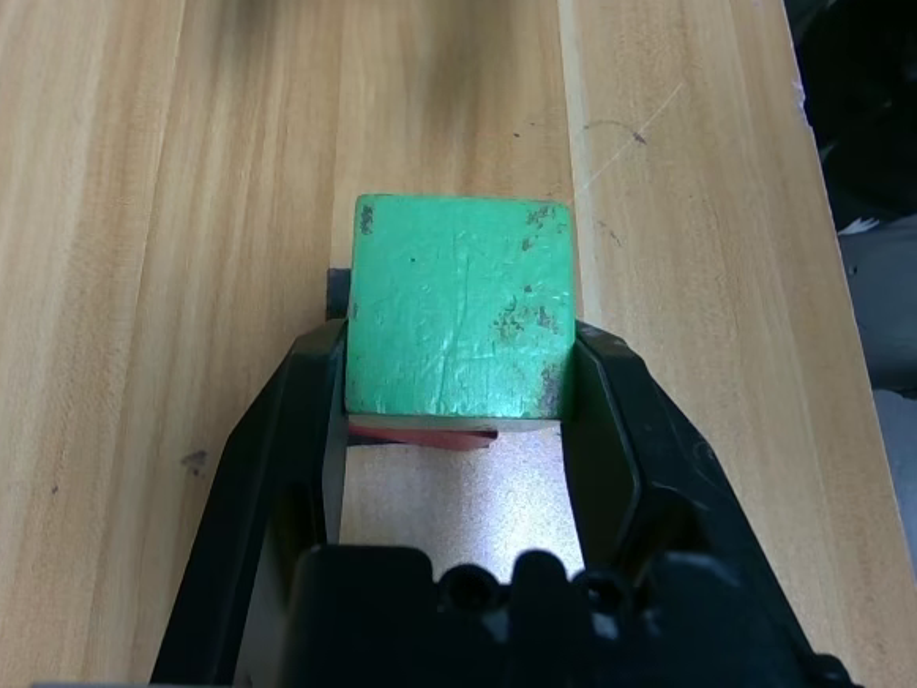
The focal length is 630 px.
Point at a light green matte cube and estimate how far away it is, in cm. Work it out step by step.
Pixel: (463, 281)
Opposite edges: (350, 308), (574, 316)
Size in pixels = sqrt((574 - 350)^2 + (316 - 308)^2) = 224 px
Real size ≈ 4.0 cm
Depth = focal length * real size / size in pixels = 630 * 4.0 / 224 = 11.2 cm
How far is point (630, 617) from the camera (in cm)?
6.1
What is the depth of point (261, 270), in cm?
19.9
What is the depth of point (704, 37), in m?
0.24
